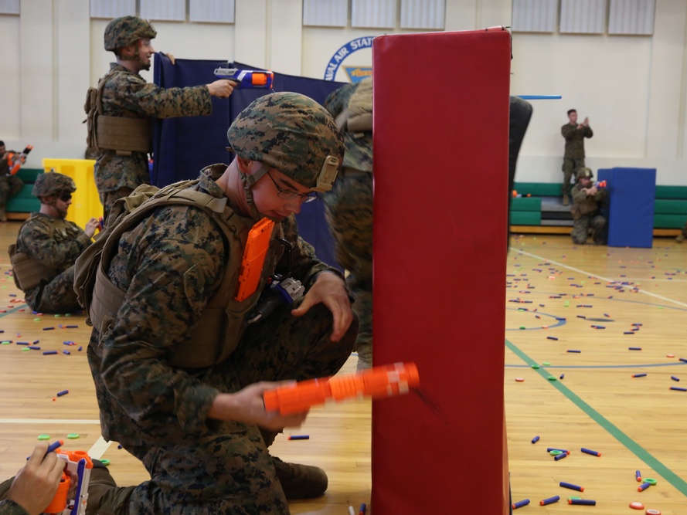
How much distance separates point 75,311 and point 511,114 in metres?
3.67

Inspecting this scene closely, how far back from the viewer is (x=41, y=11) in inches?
481

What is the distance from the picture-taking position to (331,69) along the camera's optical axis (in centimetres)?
1250

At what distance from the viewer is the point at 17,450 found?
2.45 m

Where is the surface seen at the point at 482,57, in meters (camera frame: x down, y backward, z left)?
(-0.45, -1.67, -0.31)

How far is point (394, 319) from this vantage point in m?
1.77

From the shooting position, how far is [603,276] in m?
7.39

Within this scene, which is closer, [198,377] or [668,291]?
[198,377]

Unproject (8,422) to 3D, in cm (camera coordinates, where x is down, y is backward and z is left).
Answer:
(61, -272, 124)

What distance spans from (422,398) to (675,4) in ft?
42.4

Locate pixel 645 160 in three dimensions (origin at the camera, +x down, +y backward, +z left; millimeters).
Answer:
(-1687, -12860, -5234)

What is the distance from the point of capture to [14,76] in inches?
487

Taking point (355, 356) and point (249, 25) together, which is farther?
point (249, 25)

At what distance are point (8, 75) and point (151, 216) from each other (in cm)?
1228

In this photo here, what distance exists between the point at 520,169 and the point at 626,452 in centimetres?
1097

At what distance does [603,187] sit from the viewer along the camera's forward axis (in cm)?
1085

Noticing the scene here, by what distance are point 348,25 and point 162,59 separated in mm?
8409

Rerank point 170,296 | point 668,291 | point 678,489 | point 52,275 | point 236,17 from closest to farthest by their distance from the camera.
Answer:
1. point 170,296
2. point 678,489
3. point 52,275
4. point 668,291
5. point 236,17

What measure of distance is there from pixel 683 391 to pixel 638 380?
228mm

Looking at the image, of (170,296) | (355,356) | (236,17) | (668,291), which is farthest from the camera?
(236,17)

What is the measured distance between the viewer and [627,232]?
35.6 ft

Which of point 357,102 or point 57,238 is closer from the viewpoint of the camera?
point 357,102

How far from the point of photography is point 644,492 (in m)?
2.24
